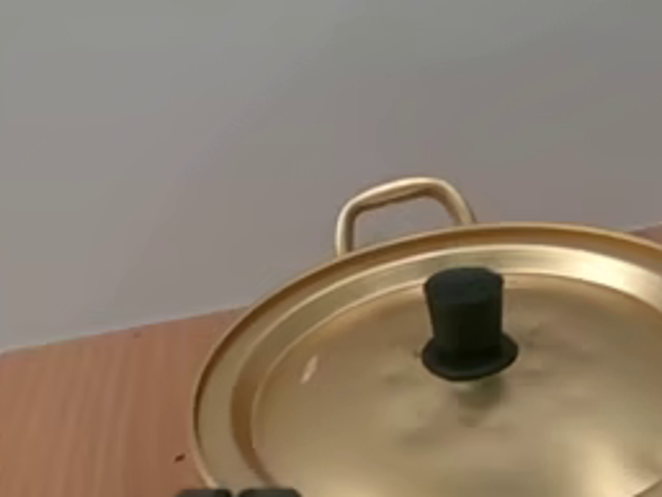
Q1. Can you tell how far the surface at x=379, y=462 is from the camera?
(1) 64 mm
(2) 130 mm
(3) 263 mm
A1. 3

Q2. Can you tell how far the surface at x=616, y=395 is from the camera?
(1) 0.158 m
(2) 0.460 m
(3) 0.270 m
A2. 3

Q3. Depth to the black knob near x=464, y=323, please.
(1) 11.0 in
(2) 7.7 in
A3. 1

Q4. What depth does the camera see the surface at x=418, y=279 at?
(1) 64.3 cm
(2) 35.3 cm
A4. 2

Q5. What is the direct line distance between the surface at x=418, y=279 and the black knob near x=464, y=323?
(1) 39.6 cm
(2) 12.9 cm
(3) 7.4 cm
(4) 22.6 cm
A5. 3

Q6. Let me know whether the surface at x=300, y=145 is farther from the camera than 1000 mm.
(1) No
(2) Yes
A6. 1

